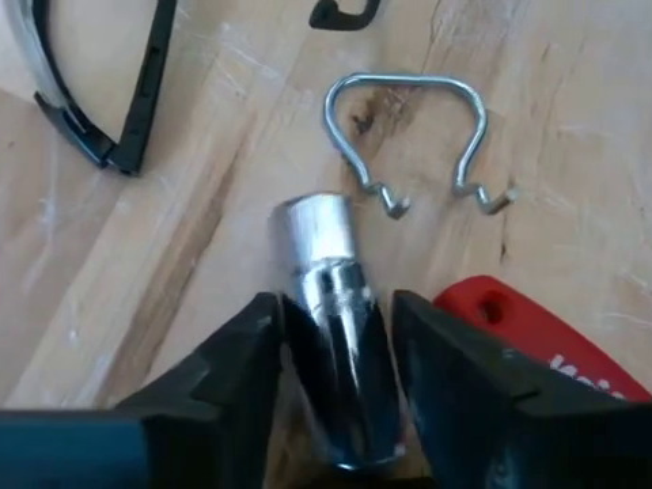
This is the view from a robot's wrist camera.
(1) Which has the larger depth value, the point at (7, 253) or the point at (448, 230)?
Solution: the point at (448, 230)
(2) Checking: how far is the point at (64, 91) from my camera right now?
Solution: 9.2 centimeters
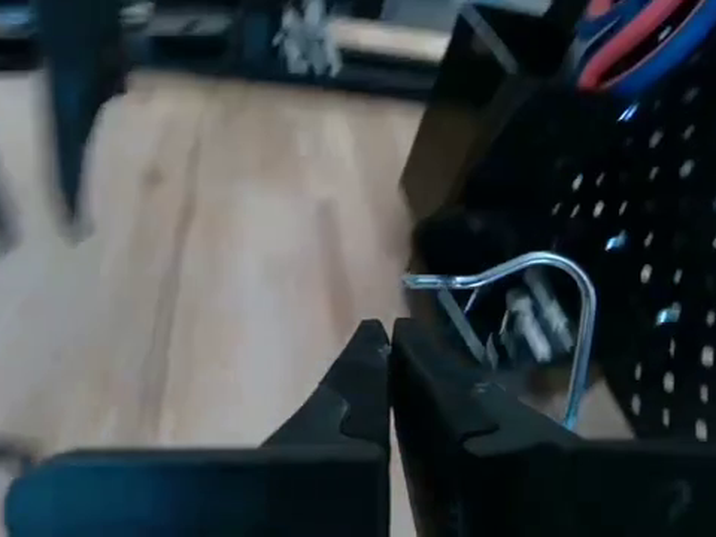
(3) Which has the larger depth value, the point at (90, 233) or the point at (275, 488)?
Solution: the point at (90, 233)
(4) Checking: how far is the point at (51, 440) from my camera right now?
Solution: 21.5 centimeters
